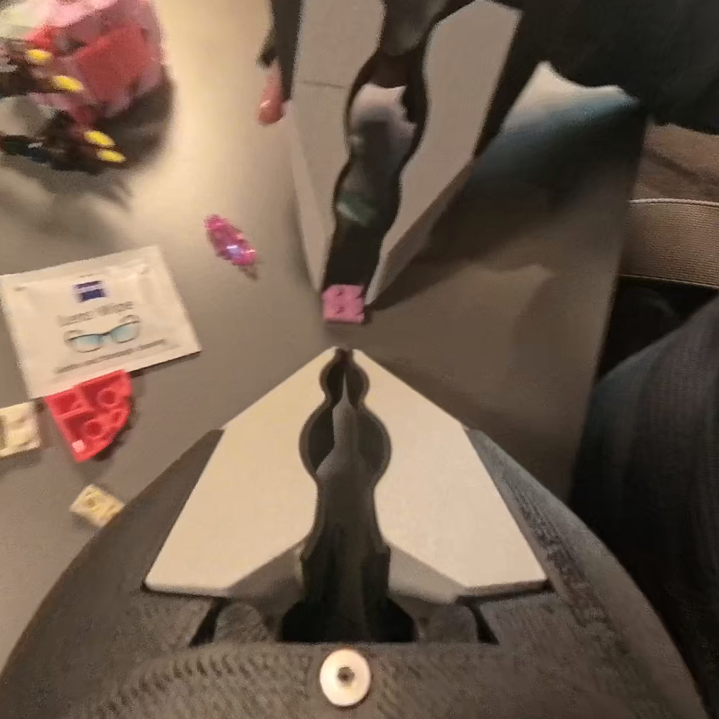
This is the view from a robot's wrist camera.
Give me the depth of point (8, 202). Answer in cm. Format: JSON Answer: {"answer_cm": 16.5}
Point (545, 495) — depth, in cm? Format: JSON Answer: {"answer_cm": 7.9}
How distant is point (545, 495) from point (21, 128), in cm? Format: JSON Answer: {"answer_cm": 23.9}
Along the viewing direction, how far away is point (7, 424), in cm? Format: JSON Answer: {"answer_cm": 12.7}
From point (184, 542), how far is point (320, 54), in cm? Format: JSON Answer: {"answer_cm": 14.8}
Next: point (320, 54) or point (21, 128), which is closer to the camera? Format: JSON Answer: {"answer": "point (320, 54)"}
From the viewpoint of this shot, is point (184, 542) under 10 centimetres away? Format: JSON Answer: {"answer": true}
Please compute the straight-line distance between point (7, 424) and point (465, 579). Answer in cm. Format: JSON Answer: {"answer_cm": 14.4}
